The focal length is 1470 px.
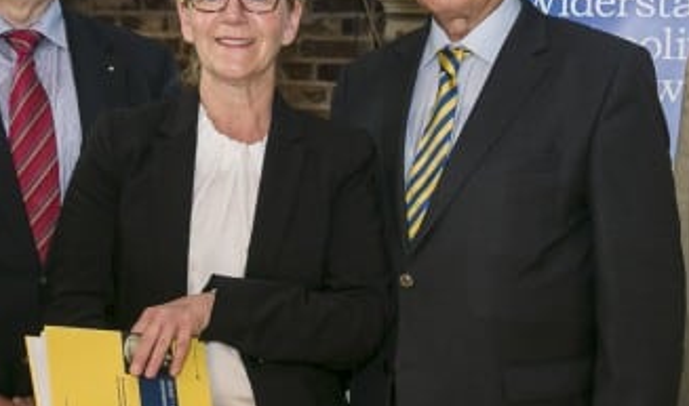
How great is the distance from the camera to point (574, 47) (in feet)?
8.65

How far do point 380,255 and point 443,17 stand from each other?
537mm

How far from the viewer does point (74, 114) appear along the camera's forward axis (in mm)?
2990

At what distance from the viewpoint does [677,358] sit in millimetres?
2583

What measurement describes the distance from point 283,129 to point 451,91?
41 centimetres

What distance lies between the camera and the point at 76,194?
2389 millimetres

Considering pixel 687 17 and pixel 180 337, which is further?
pixel 687 17

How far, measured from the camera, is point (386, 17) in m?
6.57

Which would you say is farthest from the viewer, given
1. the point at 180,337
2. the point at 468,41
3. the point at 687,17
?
the point at 687,17

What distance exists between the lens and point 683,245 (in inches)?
114

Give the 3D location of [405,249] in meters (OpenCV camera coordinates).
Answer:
(0.11, 0.08, 2.59)

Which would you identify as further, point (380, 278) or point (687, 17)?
point (687, 17)

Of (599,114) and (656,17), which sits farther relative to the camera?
(656,17)

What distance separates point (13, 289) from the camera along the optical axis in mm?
2794

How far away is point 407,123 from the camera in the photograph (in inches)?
107

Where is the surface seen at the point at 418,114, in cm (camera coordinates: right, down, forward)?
(14, -16, 274)

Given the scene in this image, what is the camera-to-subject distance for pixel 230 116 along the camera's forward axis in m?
2.43

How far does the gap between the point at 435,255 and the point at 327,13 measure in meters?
4.21

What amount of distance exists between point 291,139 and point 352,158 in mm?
110

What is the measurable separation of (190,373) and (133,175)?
0.34 metres

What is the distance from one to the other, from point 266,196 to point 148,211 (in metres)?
0.19

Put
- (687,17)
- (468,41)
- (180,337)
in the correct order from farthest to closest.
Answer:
(687,17) → (468,41) → (180,337)

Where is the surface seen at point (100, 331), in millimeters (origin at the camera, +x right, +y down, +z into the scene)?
(-369, 194, 2223)
